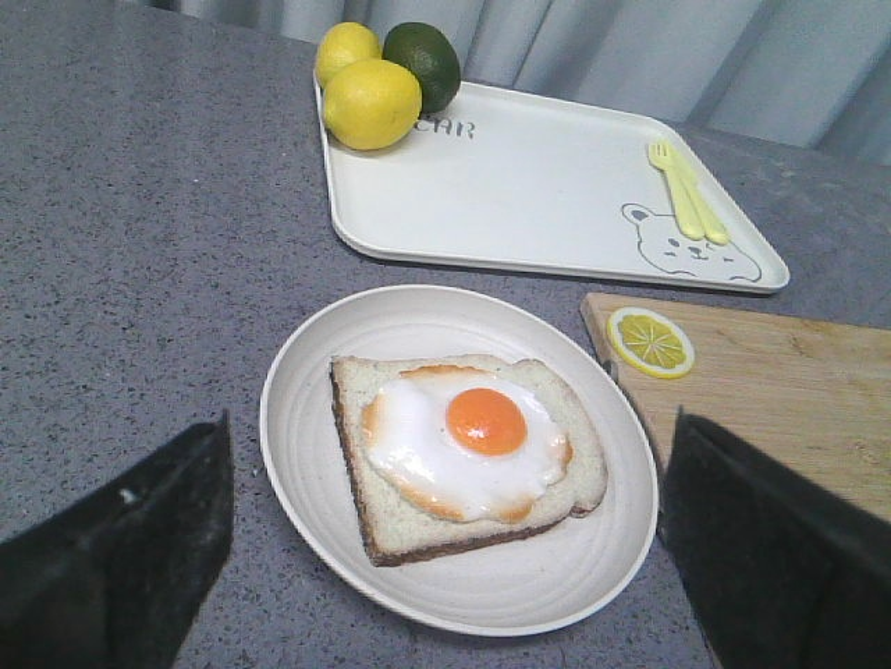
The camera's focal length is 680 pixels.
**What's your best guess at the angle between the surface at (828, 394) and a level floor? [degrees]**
1

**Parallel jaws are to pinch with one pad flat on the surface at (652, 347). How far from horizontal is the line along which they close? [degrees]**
88

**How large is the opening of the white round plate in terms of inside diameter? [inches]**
7

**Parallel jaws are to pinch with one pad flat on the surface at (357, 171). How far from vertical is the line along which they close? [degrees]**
2

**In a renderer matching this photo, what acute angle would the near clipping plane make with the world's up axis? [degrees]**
42

